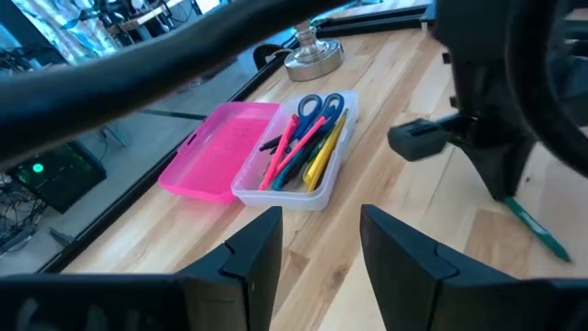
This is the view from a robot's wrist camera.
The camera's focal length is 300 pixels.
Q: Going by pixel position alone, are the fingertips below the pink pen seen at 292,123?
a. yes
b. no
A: a
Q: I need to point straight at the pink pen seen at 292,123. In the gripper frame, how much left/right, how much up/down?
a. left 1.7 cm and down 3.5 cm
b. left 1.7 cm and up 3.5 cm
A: a
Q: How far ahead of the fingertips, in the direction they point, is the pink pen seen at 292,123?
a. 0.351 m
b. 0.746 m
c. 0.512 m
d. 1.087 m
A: a
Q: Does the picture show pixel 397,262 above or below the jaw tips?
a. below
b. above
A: a
